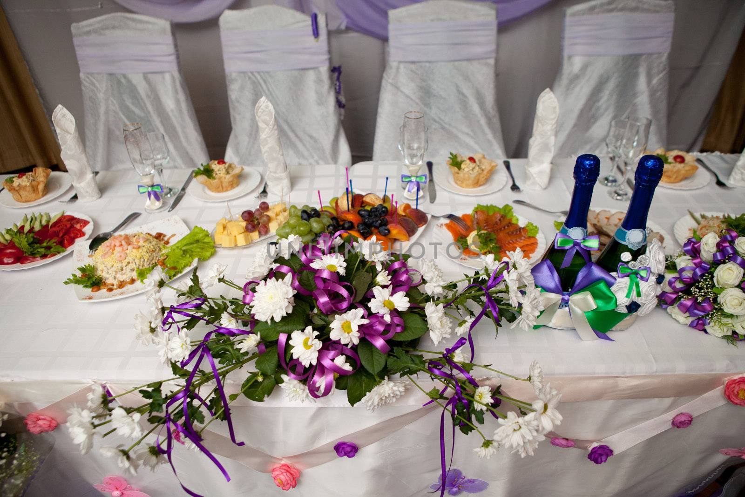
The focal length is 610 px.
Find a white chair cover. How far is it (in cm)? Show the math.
Location: (284, 83)
Opposite edges: (253, 8), (309, 163)
Size in the image = sqrt((309 - 253)**2 + (163 - 8)**2) = 165 px
Actual size ~ 53.5 cm
Distance from the camera = focal length * actual size / size in the image = 610 * 53.5 / 165 = 197.8 cm
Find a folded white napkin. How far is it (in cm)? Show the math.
Location: (542, 141)
Opposite edges: (536, 188), (549, 88)
Size in the image = sqrt((549 - 536)**2 + (188 - 88)**2) = 101 px
Actual size ~ 23.6 cm
Distance from the camera = focal length * actual size / size in the image = 610 * 23.6 / 101 = 142.5 cm
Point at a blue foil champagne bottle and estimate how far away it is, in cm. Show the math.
Location: (576, 225)
Opposite edges: (562, 288), (591, 153)
Size in the image = sqrt((591 - 562)**2 + (288 - 153)**2) = 138 px
Actual size ~ 22.7 cm
Distance from the camera = focal length * actual size / size in the image = 610 * 22.7 / 138 = 100.3 cm
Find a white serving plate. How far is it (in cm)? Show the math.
Location: (138, 285)
Opposite edges: (75, 291), (186, 226)
Size in the image = sqrt((186 - 75)**2 + (291 - 226)**2) = 129 px
Actual size ~ 26.7 cm
Distance from the camera = focal length * actual size / size in the image = 610 * 26.7 / 129 = 126.3 cm
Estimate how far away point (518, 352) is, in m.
1.029
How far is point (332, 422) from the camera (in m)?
1.052
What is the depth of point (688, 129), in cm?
253.7
